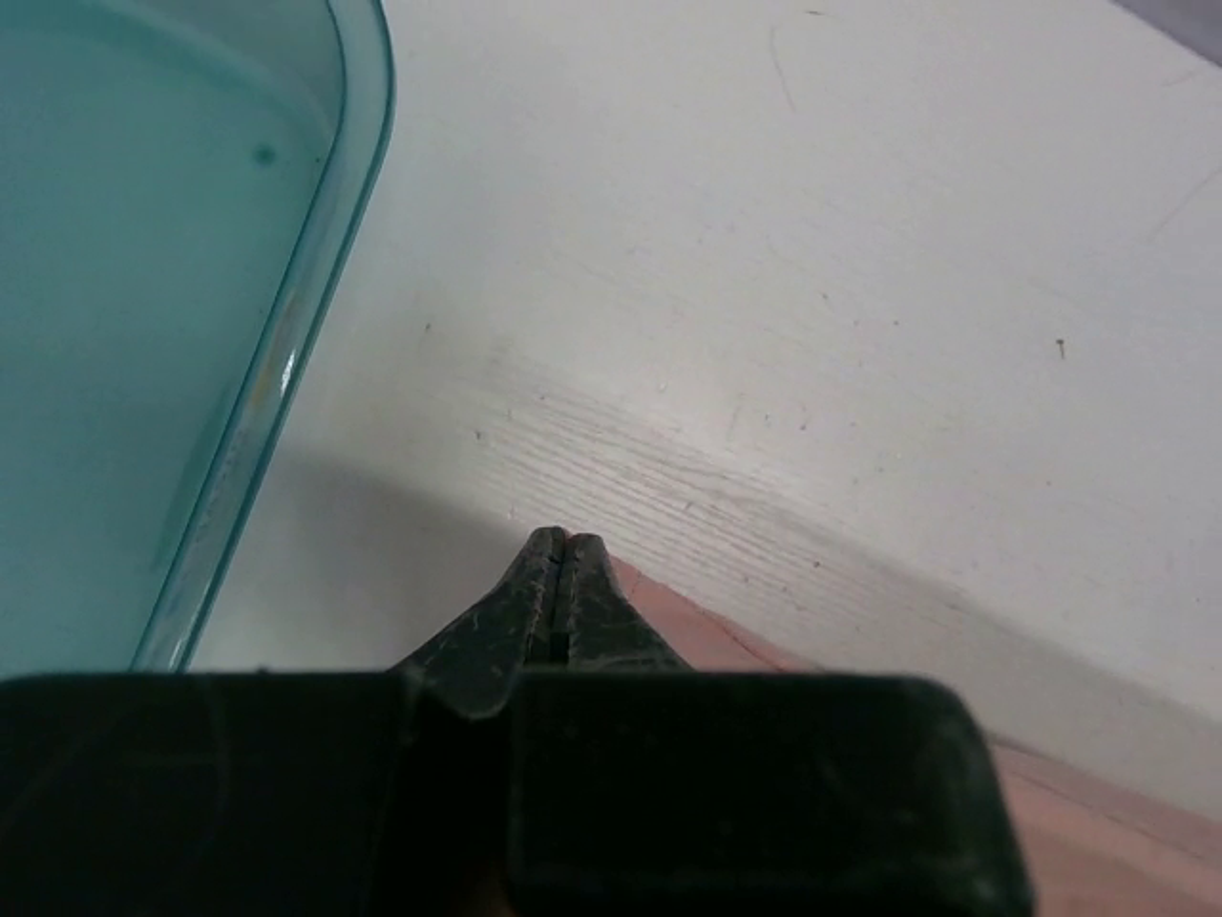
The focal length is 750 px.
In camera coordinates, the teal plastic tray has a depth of 293 mm.
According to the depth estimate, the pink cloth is 363 mm from the camera.
